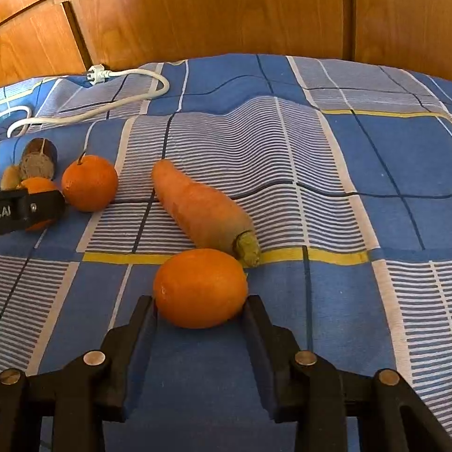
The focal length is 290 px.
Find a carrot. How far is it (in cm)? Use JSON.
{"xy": [205, 212], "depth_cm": 13.8}
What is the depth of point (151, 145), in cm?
21.8
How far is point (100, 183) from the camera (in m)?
0.174
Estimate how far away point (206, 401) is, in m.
0.100
